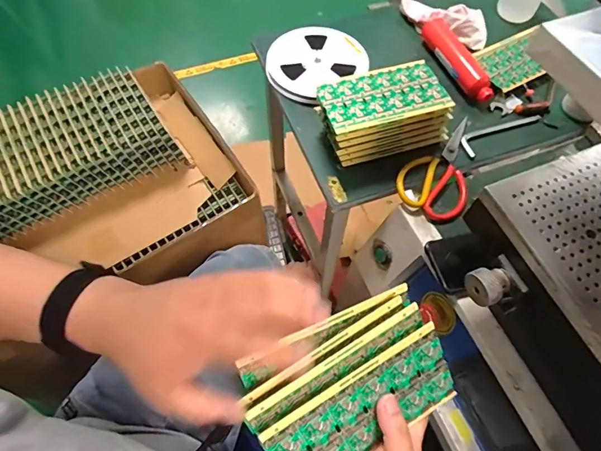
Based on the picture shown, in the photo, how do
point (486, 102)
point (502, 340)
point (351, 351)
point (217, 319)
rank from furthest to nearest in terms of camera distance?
1. point (486, 102)
2. point (502, 340)
3. point (351, 351)
4. point (217, 319)

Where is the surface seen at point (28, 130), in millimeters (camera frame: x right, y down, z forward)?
(-441, -155, 646)

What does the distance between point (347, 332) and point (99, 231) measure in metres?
0.486

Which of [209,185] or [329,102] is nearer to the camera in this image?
[329,102]

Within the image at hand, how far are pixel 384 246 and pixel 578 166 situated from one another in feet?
0.961

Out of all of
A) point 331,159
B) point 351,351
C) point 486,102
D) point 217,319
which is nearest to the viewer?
point 217,319

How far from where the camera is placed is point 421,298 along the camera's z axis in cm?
62.3

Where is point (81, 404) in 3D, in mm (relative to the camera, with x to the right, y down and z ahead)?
(-277, 227, 502)

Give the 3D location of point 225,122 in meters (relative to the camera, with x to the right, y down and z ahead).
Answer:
(-0.294, -0.403, 1.558)

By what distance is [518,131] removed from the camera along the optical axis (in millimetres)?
654

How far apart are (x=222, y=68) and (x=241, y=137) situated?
1.174 ft

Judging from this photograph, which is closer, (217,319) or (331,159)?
(217,319)

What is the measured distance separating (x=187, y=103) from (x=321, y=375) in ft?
1.905

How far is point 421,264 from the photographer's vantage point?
0.617 m

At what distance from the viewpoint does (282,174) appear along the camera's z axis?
3.493ft

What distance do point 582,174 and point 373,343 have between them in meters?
0.266

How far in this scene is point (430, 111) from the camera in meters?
0.559

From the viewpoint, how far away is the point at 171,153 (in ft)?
2.262

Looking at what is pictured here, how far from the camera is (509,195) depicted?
379 millimetres

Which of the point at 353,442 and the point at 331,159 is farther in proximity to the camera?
the point at 331,159

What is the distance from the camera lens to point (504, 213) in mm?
375

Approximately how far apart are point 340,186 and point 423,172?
0.129 m

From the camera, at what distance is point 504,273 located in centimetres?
38.4
